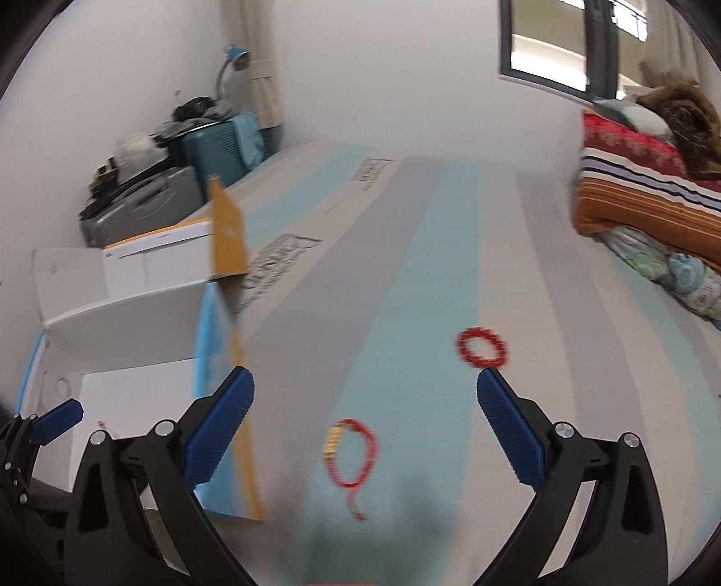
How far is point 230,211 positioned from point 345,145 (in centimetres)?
88.9

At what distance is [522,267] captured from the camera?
20.14 inches

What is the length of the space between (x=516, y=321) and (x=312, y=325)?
0.315m

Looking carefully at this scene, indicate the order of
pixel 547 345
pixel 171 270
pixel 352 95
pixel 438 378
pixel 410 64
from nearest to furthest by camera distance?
pixel 438 378 → pixel 547 345 → pixel 171 270 → pixel 410 64 → pixel 352 95

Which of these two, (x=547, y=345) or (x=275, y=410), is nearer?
(x=275, y=410)

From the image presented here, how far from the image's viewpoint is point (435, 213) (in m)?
0.691

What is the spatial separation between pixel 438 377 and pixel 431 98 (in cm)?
106.5

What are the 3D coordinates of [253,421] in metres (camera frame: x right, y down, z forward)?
(-0.122, 0.145, 0.277)

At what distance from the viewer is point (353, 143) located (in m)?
1.109

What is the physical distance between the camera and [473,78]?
0.785 m

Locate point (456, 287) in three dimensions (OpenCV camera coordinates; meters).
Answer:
(0.165, -0.010, 0.462)

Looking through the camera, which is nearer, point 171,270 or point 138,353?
point 138,353

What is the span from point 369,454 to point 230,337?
0.665 feet

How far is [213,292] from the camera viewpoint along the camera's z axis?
266 millimetres

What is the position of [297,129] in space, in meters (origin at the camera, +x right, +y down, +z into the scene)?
(-0.303, -0.773, 1.134)

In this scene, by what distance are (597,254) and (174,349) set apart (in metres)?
0.963

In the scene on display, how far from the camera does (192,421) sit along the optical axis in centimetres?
6.8

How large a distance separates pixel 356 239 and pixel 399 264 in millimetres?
126

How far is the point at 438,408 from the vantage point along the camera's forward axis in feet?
0.941

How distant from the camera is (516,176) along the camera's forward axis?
89.6cm

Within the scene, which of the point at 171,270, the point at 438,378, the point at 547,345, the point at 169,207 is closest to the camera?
the point at 438,378

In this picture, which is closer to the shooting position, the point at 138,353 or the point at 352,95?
the point at 138,353

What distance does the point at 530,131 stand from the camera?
82.5 centimetres
